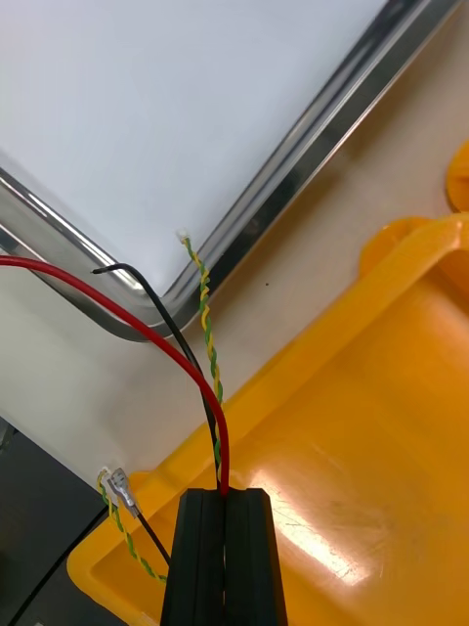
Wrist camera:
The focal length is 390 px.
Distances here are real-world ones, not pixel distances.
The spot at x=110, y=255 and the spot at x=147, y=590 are 22.5 centimeters apart.
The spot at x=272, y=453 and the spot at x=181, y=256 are 14.8 centimeters apart.
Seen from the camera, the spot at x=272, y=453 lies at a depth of 26.7 centimeters.
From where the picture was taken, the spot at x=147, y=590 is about 25.8 centimeters away.
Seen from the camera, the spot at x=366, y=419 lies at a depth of 24.9 centimeters.
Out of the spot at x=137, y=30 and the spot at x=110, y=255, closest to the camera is the spot at x=137, y=30.
